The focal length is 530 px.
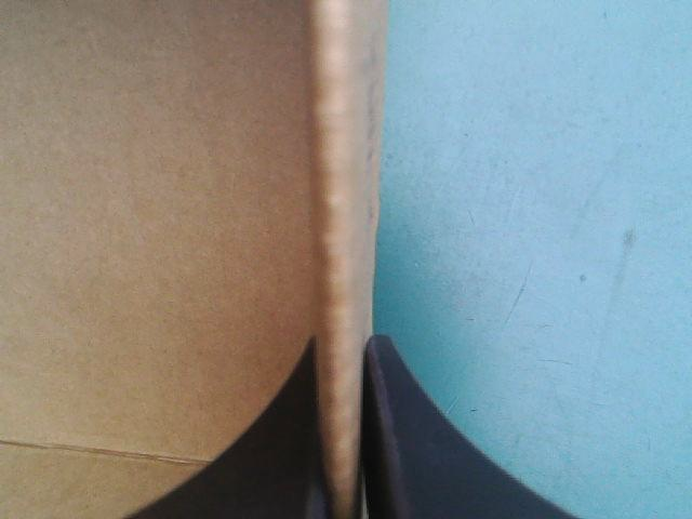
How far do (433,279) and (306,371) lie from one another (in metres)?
0.259

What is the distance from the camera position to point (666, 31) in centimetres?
34.5

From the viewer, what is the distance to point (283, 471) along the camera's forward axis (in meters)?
0.069

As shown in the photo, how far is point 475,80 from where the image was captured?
0.360 metres

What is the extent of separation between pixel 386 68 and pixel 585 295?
19.8 cm

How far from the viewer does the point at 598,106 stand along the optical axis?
34.7 cm

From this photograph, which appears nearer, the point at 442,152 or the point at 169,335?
the point at 169,335

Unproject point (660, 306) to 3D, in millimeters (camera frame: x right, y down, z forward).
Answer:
(193, 44, 330)

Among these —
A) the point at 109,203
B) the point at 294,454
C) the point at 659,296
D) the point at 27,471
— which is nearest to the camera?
the point at 294,454

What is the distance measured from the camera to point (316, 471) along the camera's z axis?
0.232ft

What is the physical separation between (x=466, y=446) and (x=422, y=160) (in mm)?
295

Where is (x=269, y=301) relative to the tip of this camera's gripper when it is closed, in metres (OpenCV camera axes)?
(-0.025, -0.011, 0.050)

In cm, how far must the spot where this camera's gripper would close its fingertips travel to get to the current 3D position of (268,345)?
6.1

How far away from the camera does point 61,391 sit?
0.644 ft

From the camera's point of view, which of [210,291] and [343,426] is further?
[210,291]

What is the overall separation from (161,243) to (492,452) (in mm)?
256

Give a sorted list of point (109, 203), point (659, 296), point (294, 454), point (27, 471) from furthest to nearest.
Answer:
point (659, 296), point (27, 471), point (109, 203), point (294, 454)

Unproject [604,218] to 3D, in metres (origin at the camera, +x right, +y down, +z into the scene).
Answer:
(0.164, -0.010, 0.340)

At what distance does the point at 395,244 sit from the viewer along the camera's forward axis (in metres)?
0.357

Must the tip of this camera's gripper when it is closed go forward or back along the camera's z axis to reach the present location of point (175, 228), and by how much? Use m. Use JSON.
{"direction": "forward", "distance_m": 0.049}

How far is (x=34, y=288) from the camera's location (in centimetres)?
18.6

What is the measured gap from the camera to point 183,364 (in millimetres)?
186

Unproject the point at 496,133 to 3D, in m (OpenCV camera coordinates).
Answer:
(0.101, -0.067, 0.354)

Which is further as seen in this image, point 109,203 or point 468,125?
point 468,125

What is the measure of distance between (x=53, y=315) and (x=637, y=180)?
329 mm

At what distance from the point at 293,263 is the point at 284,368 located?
39 millimetres

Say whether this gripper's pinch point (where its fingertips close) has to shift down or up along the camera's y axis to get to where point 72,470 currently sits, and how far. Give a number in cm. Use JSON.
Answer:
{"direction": "down", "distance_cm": 5.7}
